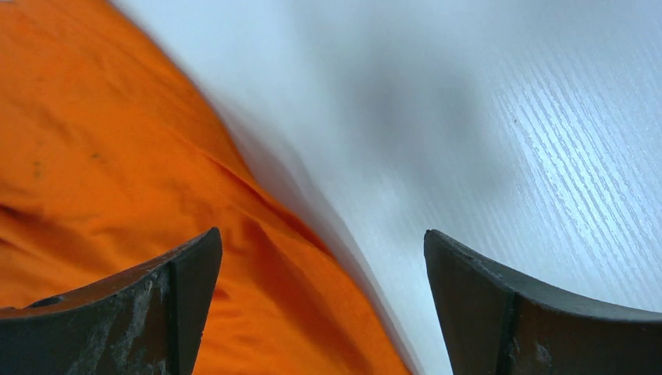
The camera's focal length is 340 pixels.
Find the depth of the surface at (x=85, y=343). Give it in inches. 2.5 in.
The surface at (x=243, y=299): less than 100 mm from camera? no
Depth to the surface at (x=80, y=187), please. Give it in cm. 28.1 cm.
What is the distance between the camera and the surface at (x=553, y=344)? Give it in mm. It's roughly 65 mm from the lens.
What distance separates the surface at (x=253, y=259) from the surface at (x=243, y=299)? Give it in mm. Best guess: 29 mm.
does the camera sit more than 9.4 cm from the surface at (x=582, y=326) no
